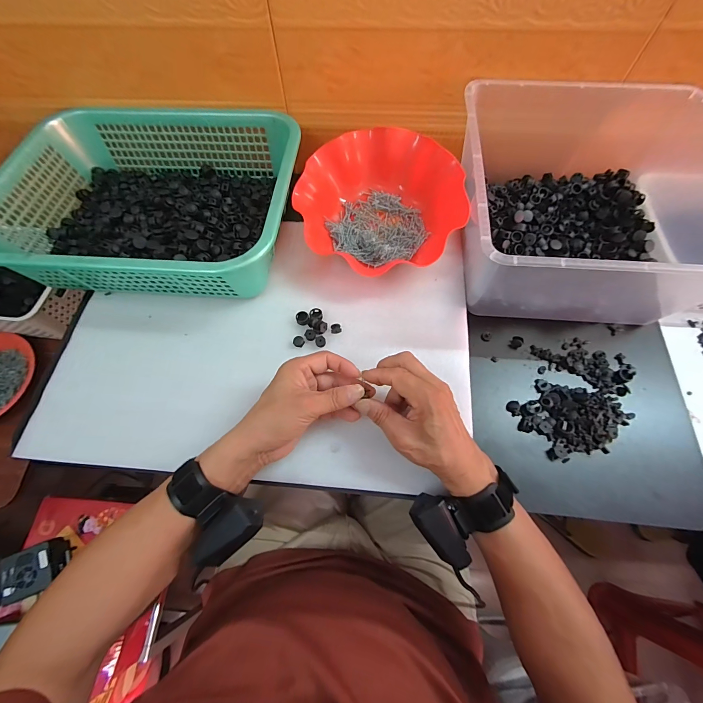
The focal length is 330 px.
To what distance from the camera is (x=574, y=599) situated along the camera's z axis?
292mm

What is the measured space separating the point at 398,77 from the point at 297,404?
1.514 feet

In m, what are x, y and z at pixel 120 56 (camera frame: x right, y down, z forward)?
(-0.316, -0.404, 0.451)

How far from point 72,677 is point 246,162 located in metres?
0.634

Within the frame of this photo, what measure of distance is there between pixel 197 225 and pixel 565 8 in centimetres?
50.9

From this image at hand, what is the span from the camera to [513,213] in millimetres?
469

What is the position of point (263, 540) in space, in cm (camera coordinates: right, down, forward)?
(-12.5, 26.8, 46.6)

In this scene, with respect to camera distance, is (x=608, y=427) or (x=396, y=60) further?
(x=396, y=60)

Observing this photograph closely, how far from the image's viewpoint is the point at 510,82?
0.428m

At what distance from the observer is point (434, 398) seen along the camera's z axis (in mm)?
299

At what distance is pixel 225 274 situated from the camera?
383 mm

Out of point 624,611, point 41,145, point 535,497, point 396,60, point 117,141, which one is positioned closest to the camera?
point 535,497

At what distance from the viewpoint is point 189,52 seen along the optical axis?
1.438 feet

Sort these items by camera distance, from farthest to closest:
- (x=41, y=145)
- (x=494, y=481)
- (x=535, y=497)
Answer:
(x=41, y=145) > (x=535, y=497) > (x=494, y=481)

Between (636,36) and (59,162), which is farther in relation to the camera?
(59,162)

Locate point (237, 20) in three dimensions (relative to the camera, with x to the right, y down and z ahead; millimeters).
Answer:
(-140, -406, 403)

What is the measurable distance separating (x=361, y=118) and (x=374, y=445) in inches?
18.90

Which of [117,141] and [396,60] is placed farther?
[117,141]

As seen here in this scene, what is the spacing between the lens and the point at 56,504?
0.642m

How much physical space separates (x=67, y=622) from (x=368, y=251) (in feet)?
1.602

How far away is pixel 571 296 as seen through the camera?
39.9 centimetres

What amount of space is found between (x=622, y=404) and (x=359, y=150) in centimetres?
48.4

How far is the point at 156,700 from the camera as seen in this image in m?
0.273
